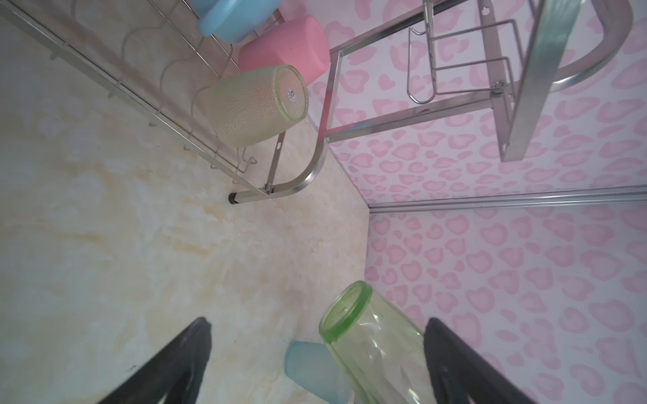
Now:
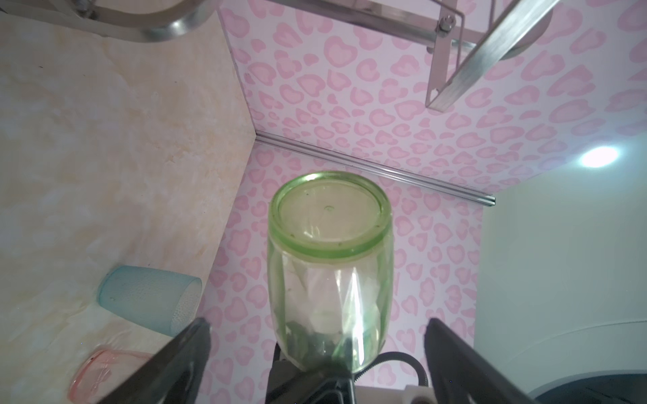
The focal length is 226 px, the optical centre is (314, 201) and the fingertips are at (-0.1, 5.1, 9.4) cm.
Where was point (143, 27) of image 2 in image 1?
[293, 186]
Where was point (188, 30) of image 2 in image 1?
[315, 175]
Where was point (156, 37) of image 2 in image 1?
[300, 188]
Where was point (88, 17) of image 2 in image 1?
[270, 192]
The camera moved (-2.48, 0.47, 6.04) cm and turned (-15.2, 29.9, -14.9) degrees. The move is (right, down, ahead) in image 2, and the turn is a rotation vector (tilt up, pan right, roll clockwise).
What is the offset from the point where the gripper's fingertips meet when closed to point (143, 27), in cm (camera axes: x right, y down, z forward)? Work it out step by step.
Match in image 1: (293, 186)
Lens distortion: small, but non-square pixels can throw off triangulation
Depth by eye ≈ 15.6 cm
Right of the camera ≈ -11.8 cm
Down from the camera ≈ -11.3 cm
From the fingertips = (right, down, depth) − fingertips = (-11.8, -11.3, 15.6) − (-0.1, 5.1, 9.4) = (-11.7, -16.4, 6.2) cm
Would closing now pinch that exact spot? no
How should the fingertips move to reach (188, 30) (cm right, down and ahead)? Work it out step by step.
Match in image 1: (315, 175)
Lens distortion: small, but non-square pixels can throw off triangulation
Depth by eye ≈ 16.8 cm
Right of the camera ≈ -9.4 cm
Down from the camera ≈ -11.9 cm
From the fingertips = (right, down, depth) − fingertips = (-9.4, -11.9, 16.8) − (-0.1, 5.1, 9.4) = (-9.3, -17.0, 7.4) cm
Would closing now pinch that exact spot? no
